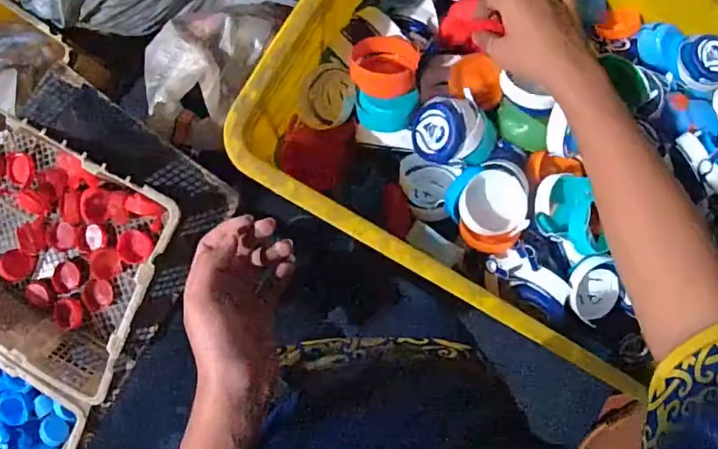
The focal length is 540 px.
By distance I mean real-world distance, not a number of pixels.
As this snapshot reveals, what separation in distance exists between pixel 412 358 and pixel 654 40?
45.8 centimetres

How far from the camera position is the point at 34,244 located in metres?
0.847

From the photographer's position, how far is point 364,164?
579mm

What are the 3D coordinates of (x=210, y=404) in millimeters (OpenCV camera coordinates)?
(-108, 128, 363)

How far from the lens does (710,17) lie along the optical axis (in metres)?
0.484

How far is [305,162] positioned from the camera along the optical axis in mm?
590

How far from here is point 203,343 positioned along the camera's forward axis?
0.365 meters

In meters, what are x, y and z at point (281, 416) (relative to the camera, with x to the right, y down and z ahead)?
(-0.063, 0.152, 0.407)

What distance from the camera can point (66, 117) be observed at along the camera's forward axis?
847 mm

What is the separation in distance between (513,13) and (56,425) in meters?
0.982

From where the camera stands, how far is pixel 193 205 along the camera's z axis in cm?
90.1

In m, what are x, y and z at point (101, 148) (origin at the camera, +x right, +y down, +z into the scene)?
(-0.451, -0.136, 0.861)

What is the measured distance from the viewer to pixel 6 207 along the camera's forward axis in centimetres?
83.4

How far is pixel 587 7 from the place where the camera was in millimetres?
558
